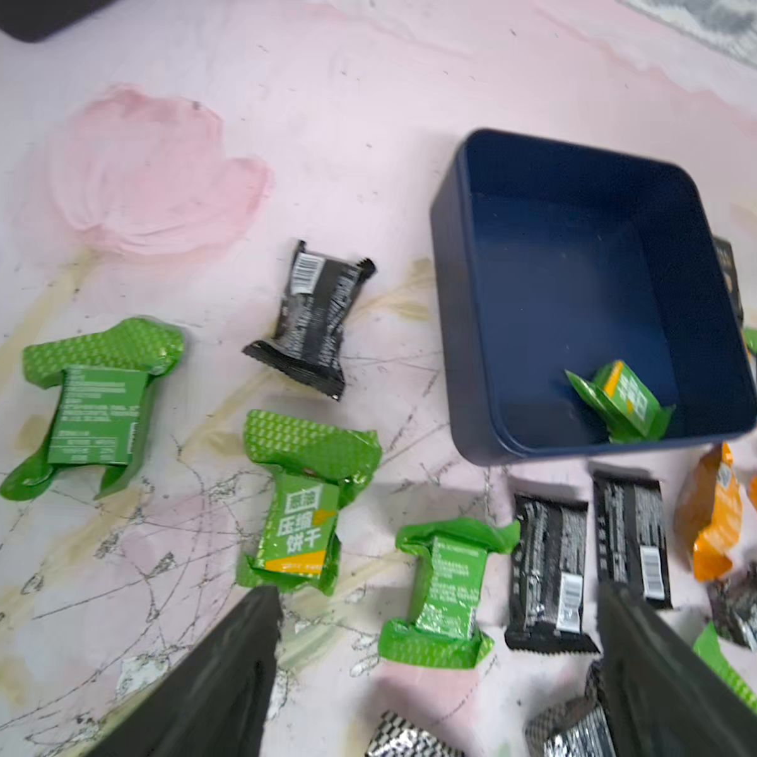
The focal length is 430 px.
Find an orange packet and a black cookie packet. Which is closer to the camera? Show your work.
Orange packet: pixel (706, 513), depth ≈ 26.5 cm
Black cookie packet: pixel (323, 279), depth ≈ 23.2 cm
Depths: 23.2 < 26.5
Closer to the camera: black cookie packet
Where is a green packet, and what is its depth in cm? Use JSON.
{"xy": [437, 639], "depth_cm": 20.9}
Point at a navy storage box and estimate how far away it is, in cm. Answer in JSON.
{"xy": [580, 279], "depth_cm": 32.2}
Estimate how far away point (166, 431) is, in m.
0.21
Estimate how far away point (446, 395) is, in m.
0.27
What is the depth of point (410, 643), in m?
0.20
